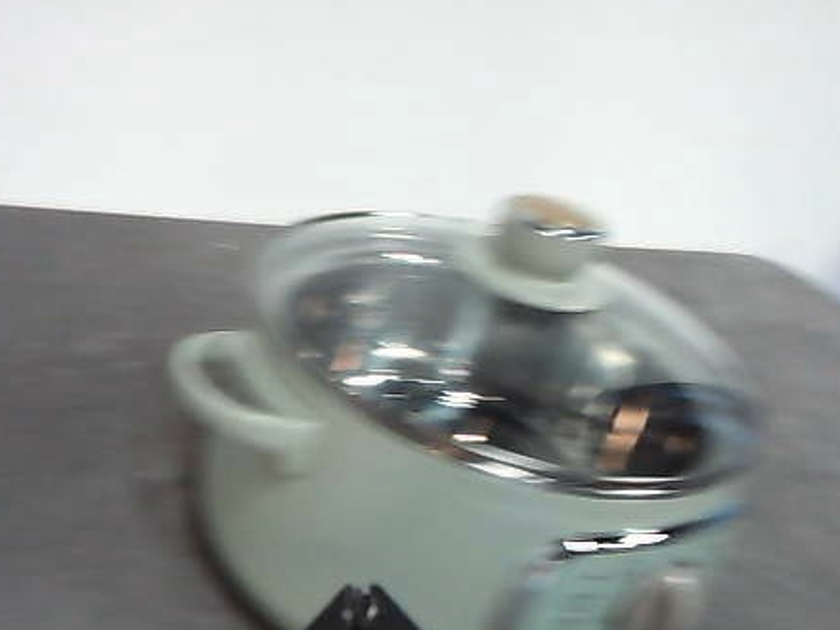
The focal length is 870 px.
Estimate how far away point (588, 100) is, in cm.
84.6
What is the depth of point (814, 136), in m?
0.982
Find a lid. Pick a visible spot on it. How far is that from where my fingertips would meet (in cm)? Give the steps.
Where the fingertips would meet: at (360, 615), depth ≈ 13.3 cm
Lid: at (496, 322), depth ≈ 38.8 cm
Ahead = object depth - fingertip depth = 38.8 - 13.3 = 25.5 cm
Right of the fingertips ≈ 6.1 cm
Down from the fingertips ≈ -7.9 cm
Distance = √(ahead² + right² + down²) = √(25.5² + 6.1² + (-7.9)²) = 27.4 cm
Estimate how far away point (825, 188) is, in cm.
103.3
